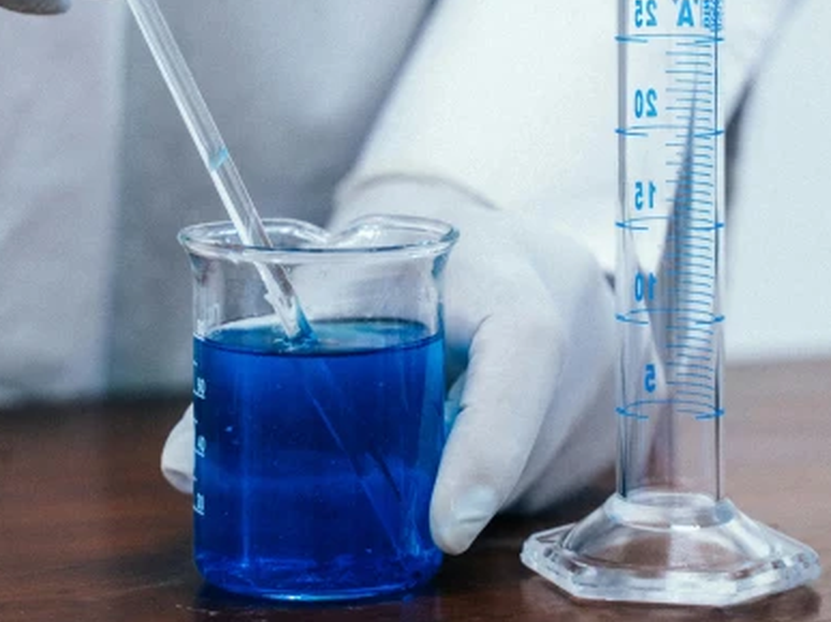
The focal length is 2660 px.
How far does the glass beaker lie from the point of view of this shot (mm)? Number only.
505
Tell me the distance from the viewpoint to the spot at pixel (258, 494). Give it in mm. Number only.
506
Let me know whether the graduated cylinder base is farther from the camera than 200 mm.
yes
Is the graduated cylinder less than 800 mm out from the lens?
yes
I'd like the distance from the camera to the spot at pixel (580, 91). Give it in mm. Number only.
683
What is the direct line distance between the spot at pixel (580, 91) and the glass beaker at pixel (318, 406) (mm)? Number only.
195
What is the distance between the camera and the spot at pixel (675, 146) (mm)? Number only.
537
